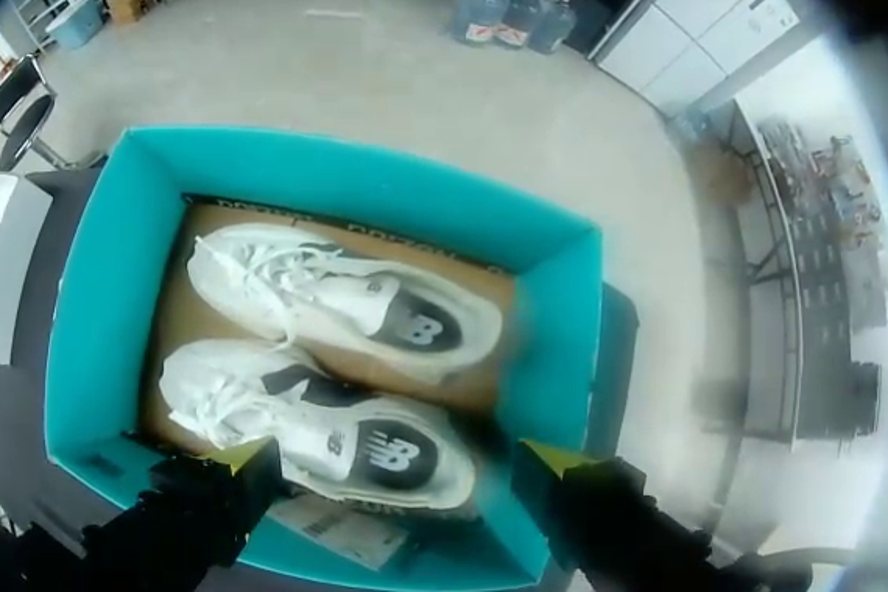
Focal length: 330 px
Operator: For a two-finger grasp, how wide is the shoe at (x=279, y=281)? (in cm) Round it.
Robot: About 7 centimetres across.
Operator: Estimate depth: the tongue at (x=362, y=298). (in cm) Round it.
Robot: Roughly 23 centimetres.
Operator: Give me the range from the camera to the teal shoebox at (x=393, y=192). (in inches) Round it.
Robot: 10 inches, roughly.
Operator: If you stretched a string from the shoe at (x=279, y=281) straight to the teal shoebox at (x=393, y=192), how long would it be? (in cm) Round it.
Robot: approx 11 centimetres
